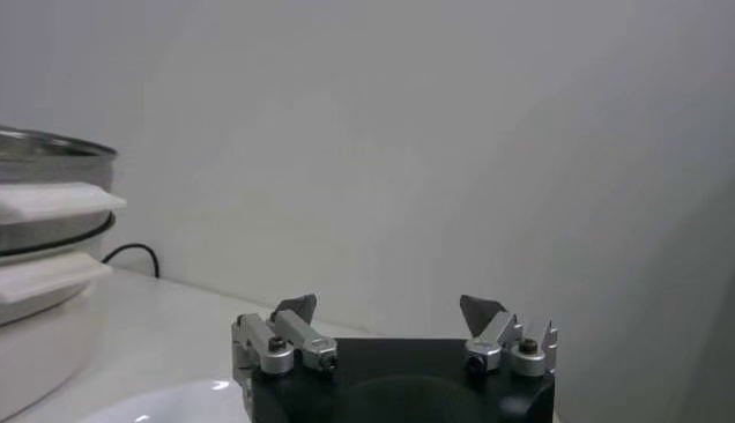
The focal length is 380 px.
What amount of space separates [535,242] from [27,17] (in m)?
0.889

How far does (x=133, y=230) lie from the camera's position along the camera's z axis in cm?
64.8

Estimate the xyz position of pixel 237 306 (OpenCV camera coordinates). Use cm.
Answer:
(-20.2, 14.8, 58.9)

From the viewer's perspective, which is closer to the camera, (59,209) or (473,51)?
(59,209)

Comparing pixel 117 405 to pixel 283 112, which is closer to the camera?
pixel 117 405

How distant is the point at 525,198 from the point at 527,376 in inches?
16.16

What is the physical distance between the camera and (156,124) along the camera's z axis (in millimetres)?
617

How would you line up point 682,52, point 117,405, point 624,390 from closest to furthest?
point 117,405, point 682,52, point 624,390

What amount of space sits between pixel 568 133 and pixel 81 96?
765 mm

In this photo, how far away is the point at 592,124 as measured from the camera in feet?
1.599

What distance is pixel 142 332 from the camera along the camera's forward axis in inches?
18.65

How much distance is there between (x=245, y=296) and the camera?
2.030ft

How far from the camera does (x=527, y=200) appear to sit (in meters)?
0.515

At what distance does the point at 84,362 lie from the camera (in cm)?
39.2

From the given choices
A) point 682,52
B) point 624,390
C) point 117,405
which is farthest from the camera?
point 624,390

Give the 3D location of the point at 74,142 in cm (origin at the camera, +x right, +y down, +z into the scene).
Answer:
(-34.0, -8.0, 43.9)

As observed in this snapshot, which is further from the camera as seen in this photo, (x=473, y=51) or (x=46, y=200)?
(x=473, y=51)

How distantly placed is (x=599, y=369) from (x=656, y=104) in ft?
1.200

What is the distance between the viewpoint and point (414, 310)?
22.32 inches

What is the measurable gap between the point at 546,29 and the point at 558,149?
0.511 feet

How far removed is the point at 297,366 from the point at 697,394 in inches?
24.87

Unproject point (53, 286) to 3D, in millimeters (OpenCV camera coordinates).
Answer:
(-232, 55, 279)

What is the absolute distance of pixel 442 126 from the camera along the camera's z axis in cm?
52.5
